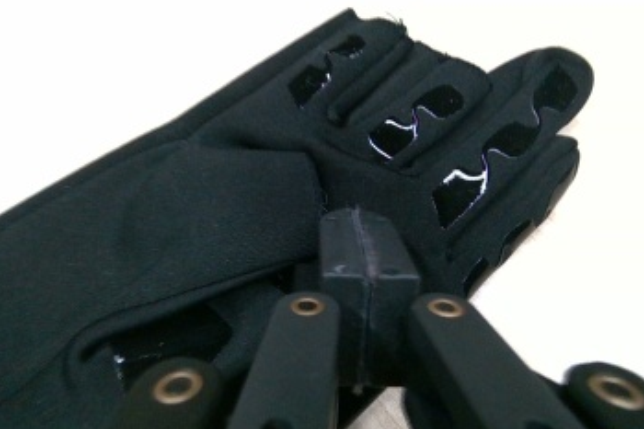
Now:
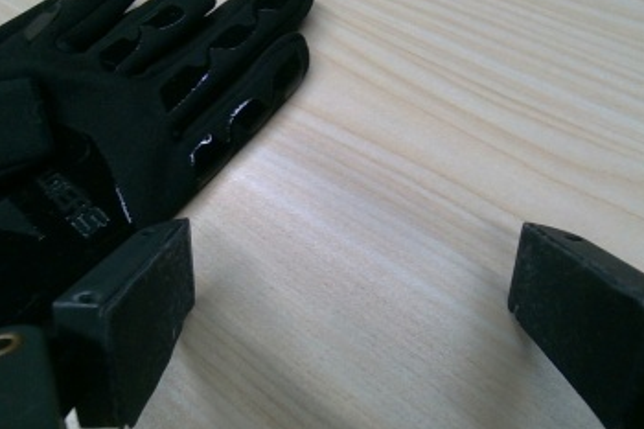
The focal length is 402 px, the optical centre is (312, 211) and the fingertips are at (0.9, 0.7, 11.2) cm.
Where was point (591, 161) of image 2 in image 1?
out of view
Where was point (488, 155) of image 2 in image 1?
out of view
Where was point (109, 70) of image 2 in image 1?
[377, 157]
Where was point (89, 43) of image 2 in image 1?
[349, 111]
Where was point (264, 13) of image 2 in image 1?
[546, 113]
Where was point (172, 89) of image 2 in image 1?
[446, 197]
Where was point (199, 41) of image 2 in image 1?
[468, 134]
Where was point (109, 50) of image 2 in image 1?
[380, 132]
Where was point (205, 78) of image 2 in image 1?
[483, 191]
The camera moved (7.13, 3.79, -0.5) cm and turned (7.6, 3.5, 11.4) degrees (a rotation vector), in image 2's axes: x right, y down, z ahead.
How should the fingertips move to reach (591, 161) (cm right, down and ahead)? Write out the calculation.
Match in image 1: out of view, so can't triangulate
Depth ≈ 12.5 cm
Right of the camera = (x - centre x) * depth / focal length = (591 - 312) * 12.5 / 402 = 8.7 cm
Down from the camera = (y - centre y) * depth / focal length = (161 - 211) * 12.5 / 402 = -1.6 cm
Offset = (right, down, depth) - fingertips = (8.7, -1.6, 12.5) - (0.9, 0.7, 11.2) = (7.8, -2.3, 1.3) cm
Is that point where the fingertips would close? no
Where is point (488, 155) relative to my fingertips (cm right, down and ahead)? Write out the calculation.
Match in image 1: out of view, so can't triangulate
Depth ≈ 12.6 cm
Right of the camera = (x - centre x) * depth / focal length = (488 - 312) * 12.6 / 402 = 5.5 cm
Down from the camera = (y - centre y) * depth / focal length = (155 - 211) * 12.6 / 402 = -1.8 cm
Offset = (right, down, depth) - fingertips = (5.5, -1.8, 12.6) - (0.9, 0.7, 11.2) = (4.6, -2.5, 1.4) cm
Is that point where the fingertips would close? no
